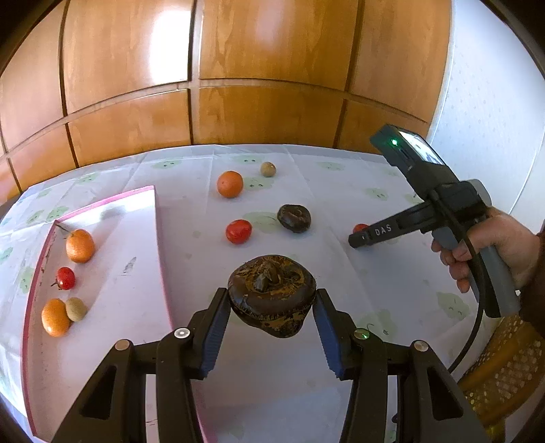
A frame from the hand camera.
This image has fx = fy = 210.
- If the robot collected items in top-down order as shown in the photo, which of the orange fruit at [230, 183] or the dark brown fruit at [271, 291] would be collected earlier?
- The orange fruit
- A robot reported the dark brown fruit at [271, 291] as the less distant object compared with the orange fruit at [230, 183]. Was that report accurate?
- Yes
